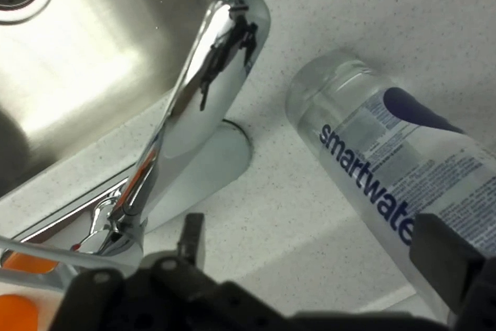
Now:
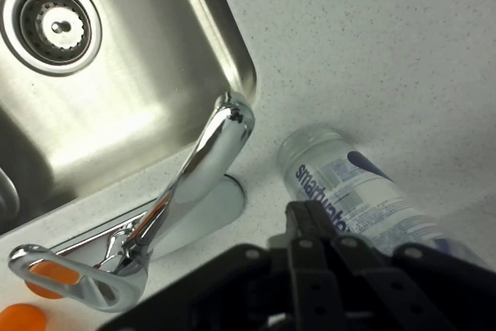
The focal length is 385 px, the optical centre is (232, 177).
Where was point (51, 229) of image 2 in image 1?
[23, 207]
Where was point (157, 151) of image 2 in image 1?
[142, 102]
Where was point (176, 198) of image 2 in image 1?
[164, 152]
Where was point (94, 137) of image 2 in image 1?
[66, 96]
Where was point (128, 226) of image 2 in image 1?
[116, 193]
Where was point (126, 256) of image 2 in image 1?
[114, 230]
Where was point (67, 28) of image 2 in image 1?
out of view
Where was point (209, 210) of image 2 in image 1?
[209, 166]
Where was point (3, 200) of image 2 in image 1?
out of view
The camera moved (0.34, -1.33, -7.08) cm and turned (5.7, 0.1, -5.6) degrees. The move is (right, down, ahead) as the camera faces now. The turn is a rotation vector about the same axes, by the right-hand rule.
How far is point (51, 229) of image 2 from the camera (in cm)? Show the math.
In image 1: (23, 207)
Lens distortion: small
With the camera's turn undone = (23, 207) rotated by (-5.7, -0.1, 5.6) degrees = (16, 225)
Parallax in x = 16 - 51 = -35 px
Pixels from centre = 16 - 232 = -216 px
Depth = (focal length * move right - pixels from centre * move ahead) / parallax = (385 * 0.34 - (-216) * (-7.08)) / (-35) = (130.9 - 1529.28) / (-35) = -1398.38 / (-35) = 40.0 cm
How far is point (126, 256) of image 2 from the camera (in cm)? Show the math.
In image 1: (114, 230)
Lens distortion: small
With the camera's turn undone = (114, 230) rotated by (-5.7, -0.1, 5.6) degrees = (105, 258)
Parallax in x = 105 - 126 = -21 px
Pixels from centre = 105 - 232 = -127 px
Depth = (focal length * move right - pixels from centre * move ahead) / parallax = (385 * 0.34 - (-127) * (-7.08)) / (-21) = (130.9 - 899.16) / (-21) = -768.26 / (-21) = 36.6 cm
